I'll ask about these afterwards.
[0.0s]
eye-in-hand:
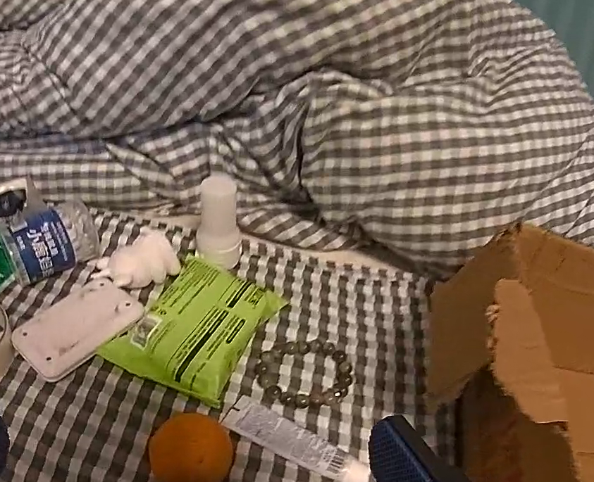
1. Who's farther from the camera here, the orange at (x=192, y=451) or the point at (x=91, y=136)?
the point at (x=91, y=136)
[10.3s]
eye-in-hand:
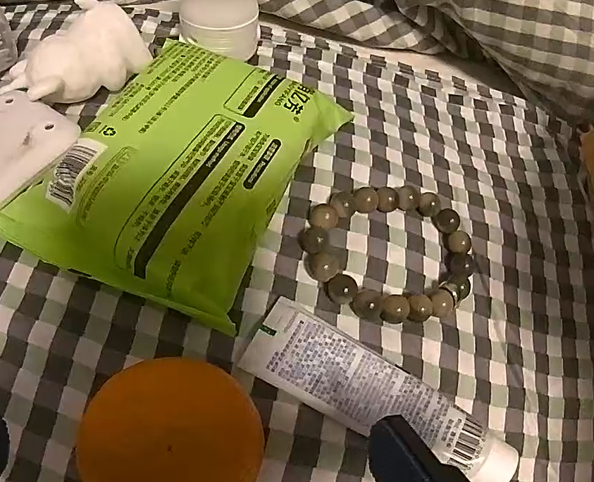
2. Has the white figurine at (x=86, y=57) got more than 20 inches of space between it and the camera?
no
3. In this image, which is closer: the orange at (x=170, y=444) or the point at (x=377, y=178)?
the orange at (x=170, y=444)
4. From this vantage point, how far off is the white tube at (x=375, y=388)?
~5.9 inches
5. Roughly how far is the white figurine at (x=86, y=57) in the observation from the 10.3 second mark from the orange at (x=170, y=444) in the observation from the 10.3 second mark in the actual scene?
~7.1 inches
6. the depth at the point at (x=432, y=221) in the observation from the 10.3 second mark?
~8.2 inches
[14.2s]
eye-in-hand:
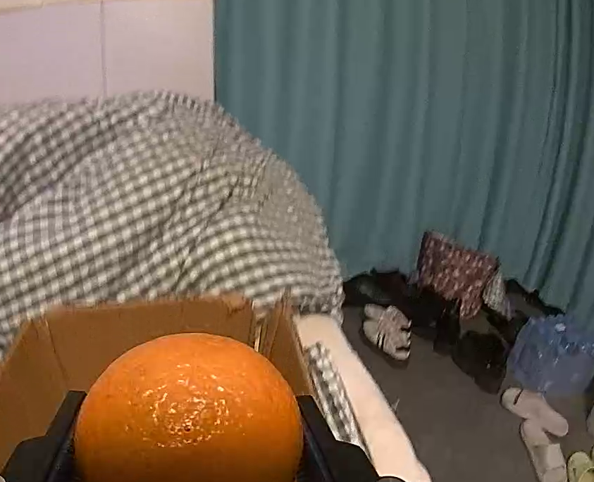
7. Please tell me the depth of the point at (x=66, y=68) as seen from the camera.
~43.8 inches
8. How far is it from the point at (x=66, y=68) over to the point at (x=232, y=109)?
~21.7 inches
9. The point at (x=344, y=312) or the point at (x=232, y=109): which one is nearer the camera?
the point at (x=232, y=109)
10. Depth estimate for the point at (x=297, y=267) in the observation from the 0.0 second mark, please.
~17.8 inches
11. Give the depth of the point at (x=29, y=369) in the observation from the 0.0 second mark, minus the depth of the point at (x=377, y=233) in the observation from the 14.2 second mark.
-60.8 inches
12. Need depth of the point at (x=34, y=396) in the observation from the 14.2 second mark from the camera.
~13.3 inches
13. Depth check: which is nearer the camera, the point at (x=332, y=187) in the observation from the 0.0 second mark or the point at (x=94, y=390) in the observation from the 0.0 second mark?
the point at (x=94, y=390) in the observation from the 0.0 second mark
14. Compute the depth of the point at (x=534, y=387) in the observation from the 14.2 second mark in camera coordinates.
~54.2 inches
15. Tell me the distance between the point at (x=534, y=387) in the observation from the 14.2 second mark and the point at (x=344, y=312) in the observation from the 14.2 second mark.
~32.8 inches
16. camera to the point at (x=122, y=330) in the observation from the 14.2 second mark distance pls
~15.8 inches
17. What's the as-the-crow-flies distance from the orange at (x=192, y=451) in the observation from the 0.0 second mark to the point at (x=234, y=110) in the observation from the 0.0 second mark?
~13.3 inches
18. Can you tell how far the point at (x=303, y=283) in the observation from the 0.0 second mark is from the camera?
~17.3 inches
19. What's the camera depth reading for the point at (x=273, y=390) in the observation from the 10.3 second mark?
~5.8 inches
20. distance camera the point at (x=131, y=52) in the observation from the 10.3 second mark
~7.6 inches
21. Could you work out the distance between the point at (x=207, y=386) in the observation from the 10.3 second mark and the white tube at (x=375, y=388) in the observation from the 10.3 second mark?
~2.7 inches
